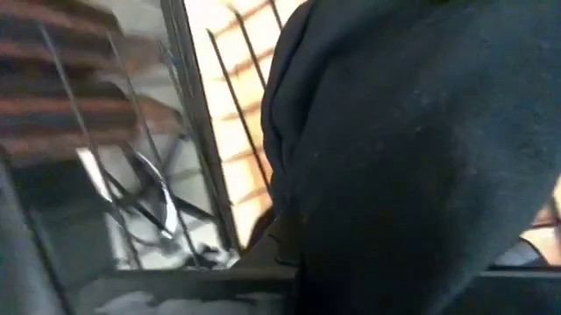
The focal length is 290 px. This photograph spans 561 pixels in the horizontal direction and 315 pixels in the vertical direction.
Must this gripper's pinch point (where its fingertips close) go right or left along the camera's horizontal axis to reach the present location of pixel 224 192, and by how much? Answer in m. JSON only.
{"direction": "left", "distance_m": 0.059}

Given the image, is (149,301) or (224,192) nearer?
(149,301)

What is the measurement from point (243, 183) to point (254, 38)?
104 millimetres

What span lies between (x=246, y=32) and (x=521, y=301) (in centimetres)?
19.4

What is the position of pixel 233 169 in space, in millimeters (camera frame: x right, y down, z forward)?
(-40, 8, 217)

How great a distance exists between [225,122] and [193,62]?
2.06 inches

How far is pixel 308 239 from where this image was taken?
0.073 meters

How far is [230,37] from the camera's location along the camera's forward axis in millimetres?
195

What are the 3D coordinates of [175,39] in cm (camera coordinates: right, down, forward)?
(-8.5, -9.1, 21.7)

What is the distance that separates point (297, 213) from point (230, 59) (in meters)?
0.150

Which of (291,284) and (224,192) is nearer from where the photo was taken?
(291,284)

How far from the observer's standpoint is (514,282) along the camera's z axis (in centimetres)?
3.5

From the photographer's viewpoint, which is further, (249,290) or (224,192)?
(224,192)

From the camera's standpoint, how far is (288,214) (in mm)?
86

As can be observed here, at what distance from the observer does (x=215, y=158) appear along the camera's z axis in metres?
0.224

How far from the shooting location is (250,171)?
0.211m

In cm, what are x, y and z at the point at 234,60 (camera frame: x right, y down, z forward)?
(-3.6, -6.8, 19.8)

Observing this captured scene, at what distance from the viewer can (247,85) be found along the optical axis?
0.197 m

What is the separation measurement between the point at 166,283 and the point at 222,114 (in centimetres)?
18.6

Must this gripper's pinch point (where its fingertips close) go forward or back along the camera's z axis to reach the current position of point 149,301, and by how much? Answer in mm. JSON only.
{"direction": "back", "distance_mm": 74}

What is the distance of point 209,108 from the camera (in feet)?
0.702

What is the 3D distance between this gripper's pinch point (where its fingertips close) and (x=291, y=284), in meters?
0.075

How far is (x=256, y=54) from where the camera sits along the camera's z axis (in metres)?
0.190

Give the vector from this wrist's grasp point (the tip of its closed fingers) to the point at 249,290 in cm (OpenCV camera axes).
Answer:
(-1.5, -0.2, -7.4)
